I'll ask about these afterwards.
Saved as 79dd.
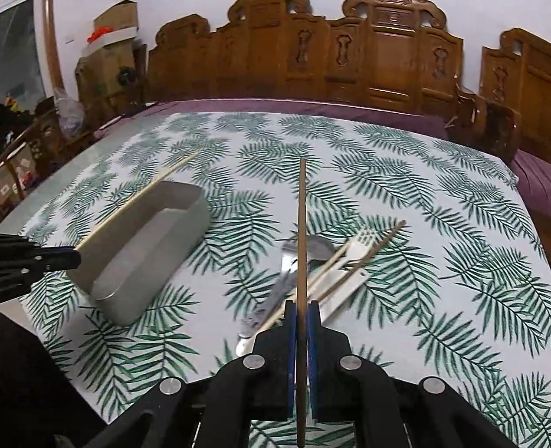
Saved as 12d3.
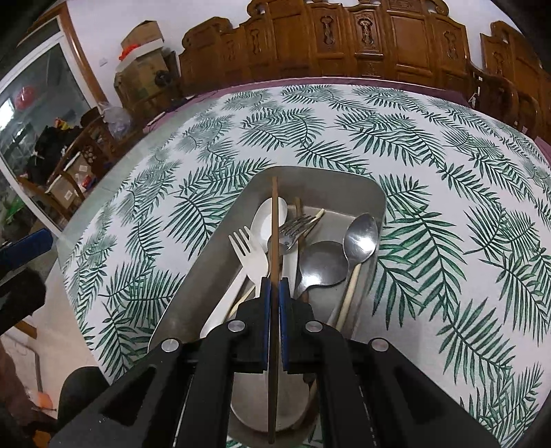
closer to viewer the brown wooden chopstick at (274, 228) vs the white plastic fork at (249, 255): the brown wooden chopstick
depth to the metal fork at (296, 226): 19.9 centimetres
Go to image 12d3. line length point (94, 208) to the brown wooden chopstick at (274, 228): 58.3 centimetres
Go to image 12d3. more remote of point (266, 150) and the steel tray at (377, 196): point (266, 150)
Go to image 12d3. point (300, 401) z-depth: 11.8 centimetres
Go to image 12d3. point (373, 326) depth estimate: 14.3 centimetres
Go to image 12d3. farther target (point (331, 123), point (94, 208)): point (94, 208)
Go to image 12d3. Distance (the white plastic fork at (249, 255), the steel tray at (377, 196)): 12.1 centimetres
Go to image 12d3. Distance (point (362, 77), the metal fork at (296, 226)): 117.3 centimetres
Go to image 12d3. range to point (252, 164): 31.3 centimetres
